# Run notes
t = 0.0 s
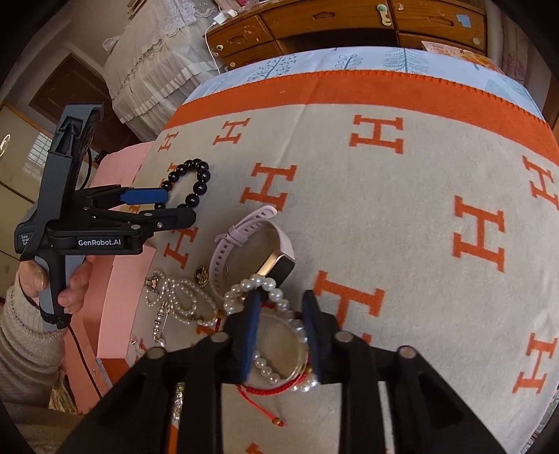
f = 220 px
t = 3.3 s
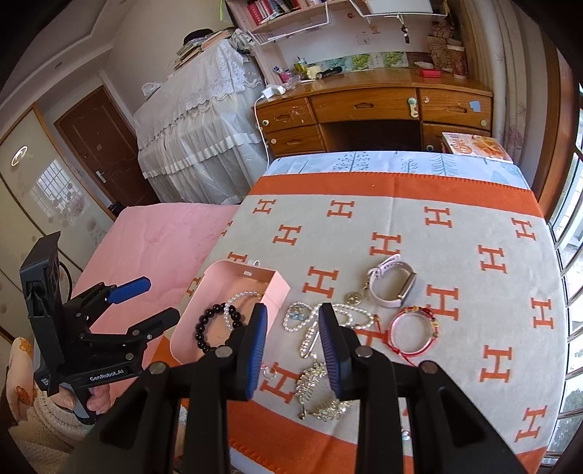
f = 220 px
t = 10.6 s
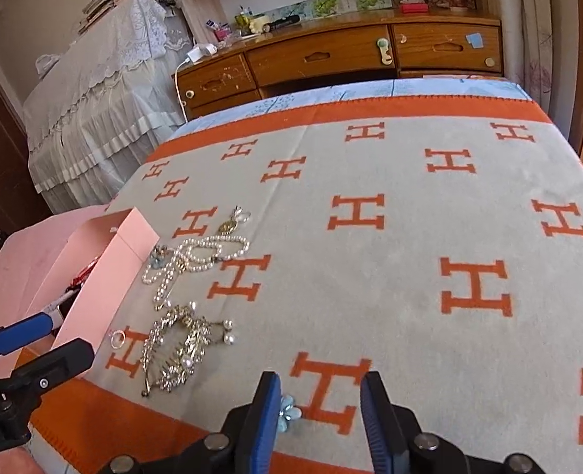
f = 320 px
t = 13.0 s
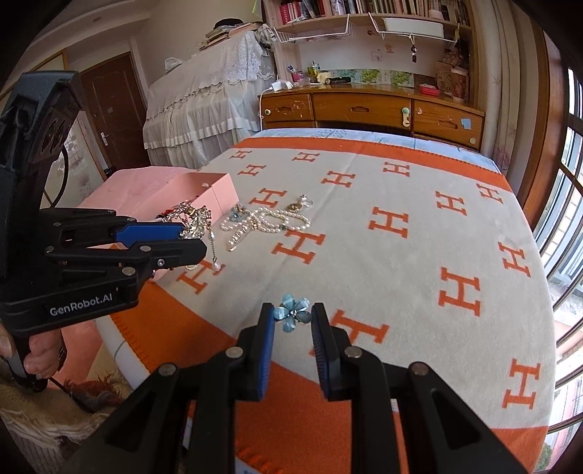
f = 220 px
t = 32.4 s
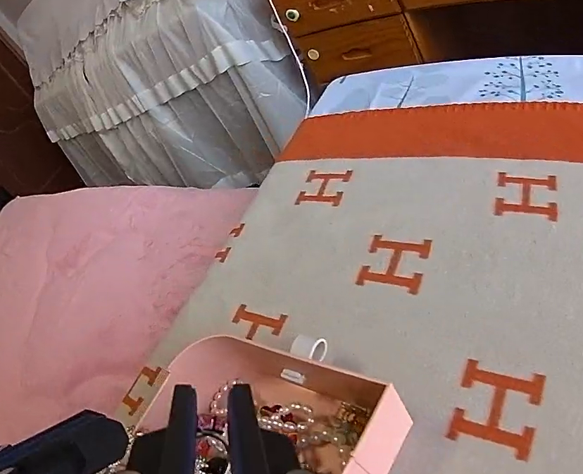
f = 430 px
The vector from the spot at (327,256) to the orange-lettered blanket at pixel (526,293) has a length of 15 cm.
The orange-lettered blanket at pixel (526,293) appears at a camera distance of 22 cm.
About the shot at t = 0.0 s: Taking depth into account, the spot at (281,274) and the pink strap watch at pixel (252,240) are 4 cm apart.
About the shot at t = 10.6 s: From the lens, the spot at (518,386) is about 12 cm away.
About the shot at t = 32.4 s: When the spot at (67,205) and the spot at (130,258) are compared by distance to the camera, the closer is the spot at (130,258).
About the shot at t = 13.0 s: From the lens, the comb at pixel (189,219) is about 17 cm away.
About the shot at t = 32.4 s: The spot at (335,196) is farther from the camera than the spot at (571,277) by 15 cm.
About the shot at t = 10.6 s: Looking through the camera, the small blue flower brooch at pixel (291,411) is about 15 cm away.
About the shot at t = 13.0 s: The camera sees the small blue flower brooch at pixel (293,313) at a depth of 12 cm.
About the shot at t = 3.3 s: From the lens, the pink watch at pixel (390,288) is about 27 cm away.
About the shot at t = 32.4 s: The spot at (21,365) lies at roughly 68 cm from the camera.
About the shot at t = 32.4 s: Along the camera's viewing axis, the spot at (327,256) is 32 cm out.
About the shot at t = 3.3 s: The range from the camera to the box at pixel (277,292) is 30 cm.
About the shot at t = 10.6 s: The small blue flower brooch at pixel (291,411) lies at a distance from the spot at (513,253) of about 18 cm.
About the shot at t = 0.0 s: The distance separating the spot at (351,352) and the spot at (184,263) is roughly 18 cm.
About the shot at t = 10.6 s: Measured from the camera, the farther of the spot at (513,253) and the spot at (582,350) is the spot at (513,253).
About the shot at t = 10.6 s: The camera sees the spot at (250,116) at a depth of 54 cm.
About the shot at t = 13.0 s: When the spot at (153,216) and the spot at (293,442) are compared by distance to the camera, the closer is the spot at (293,442).
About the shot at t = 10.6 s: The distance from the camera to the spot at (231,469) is 6 cm.
